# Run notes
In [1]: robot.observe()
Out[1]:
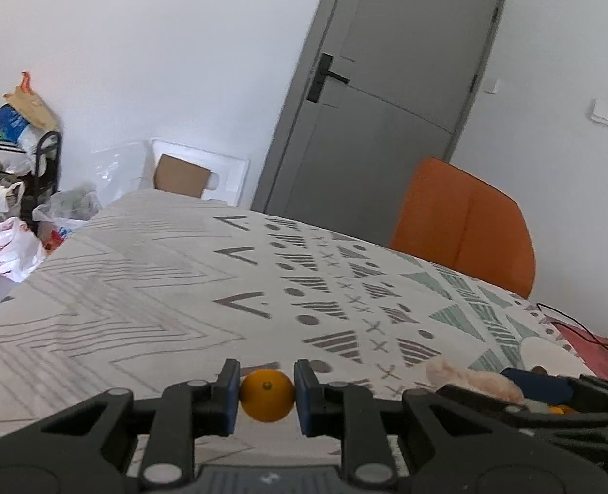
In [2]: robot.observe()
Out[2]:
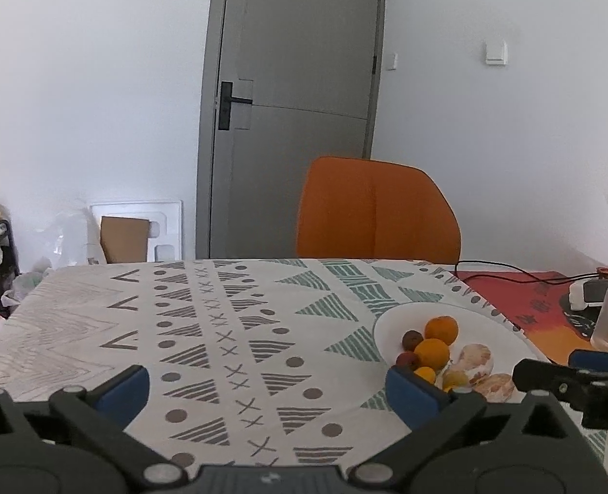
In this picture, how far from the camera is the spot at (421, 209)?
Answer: Roughly 3 feet.
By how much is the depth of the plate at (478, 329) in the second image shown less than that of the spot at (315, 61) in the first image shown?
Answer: 4 feet.
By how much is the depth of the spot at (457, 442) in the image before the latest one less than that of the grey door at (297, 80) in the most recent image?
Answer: 5 feet.
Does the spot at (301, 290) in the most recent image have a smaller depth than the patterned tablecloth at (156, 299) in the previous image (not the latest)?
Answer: No.
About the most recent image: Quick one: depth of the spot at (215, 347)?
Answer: Roughly 1 foot.
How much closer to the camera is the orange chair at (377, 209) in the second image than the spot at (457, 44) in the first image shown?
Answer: 2 feet.
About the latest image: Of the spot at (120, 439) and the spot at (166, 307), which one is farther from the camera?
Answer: The spot at (166, 307).
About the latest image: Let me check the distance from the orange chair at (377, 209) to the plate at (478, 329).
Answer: Roughly 2 feet.
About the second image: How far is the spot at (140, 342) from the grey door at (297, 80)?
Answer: Roughly 5 feet.
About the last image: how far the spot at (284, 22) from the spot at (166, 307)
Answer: Roughly 5 feet.
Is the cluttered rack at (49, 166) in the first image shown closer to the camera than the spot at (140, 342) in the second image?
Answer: No.
